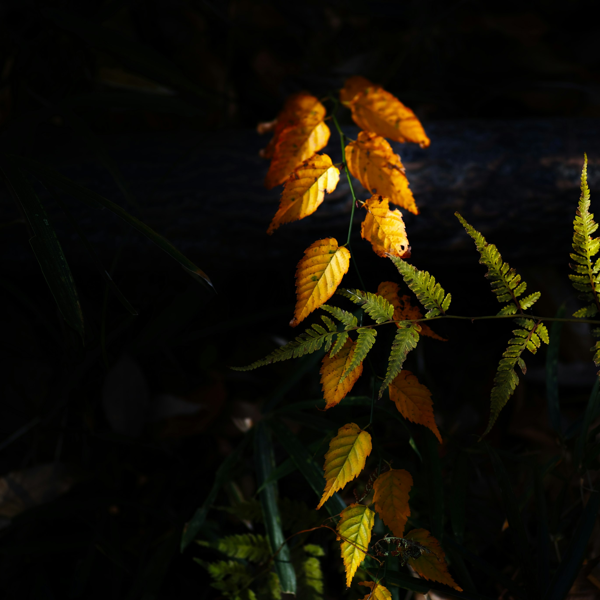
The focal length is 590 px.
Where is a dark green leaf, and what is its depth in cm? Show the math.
Position in the image: (110, 206)
Edge pixels: (16, 156), (212, 285)
Size in pixels = sqrt((212 - 16)^2 + (285 - 156)^2) = 235 px
Actual size ≈ 12.1 cm
Distance = focal length * actual size / size in pixels = 590 * 12.1 / 235 = 30.4 cm
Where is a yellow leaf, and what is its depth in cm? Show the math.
Position in the image: (381, 112)
Edge pixels: (344, 86), (428, 144)
Size in pixels = sqrt((428 - 344)^2 + (144 - 86)^2) = 102 px
Actual size ≈ 5.9 cm
Distance = focal length * actual size / size in pixels = 590 * 5.9 / 102 = 34.1 cm
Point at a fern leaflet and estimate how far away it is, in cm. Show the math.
Position in the image: (511, 363)
Edge pixels: (481, 436), (534, 323)
Size in pixels = sqrt((534 - 481)^2 + (436 - 323)^2) = 125 px
Actual size ≈ 5.4 cm
Distance = focal length * actual size / size in pixels = 590 * 5.4 / 125 = 25.5 cm
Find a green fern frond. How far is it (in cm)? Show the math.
Position in the image: (585, 262)
Edge pixels: (583, 153), (595, 312)
Size in pixels = sqrt((595 - 583)^2 + (312 - 153)^2) = 159 px
Actual size ≈ 7.0 cm
Distance = focal length * actual size / size in pixels = 590 * 7.0 / 159 = 26.0 cm
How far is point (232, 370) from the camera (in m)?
0.473
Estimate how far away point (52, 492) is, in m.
0.401
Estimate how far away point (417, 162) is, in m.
0.420
